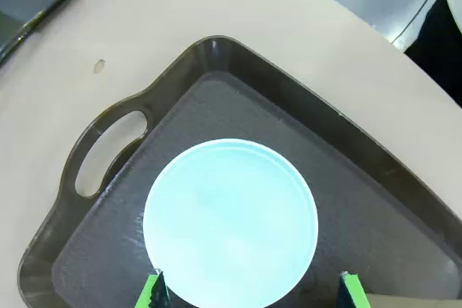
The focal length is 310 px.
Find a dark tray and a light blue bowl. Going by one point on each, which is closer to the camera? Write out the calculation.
Dark tray: pixel (387, 232), depth ≈ 26.5 cm
Light blue bowl: pixel (231, 216), depth ≈ 19.7 cm
Comparison: 19.7 < 26.5
Closer to the camera: light blue bowl
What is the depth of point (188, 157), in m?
0.193
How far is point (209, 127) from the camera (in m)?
0.257
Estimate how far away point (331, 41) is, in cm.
29.6
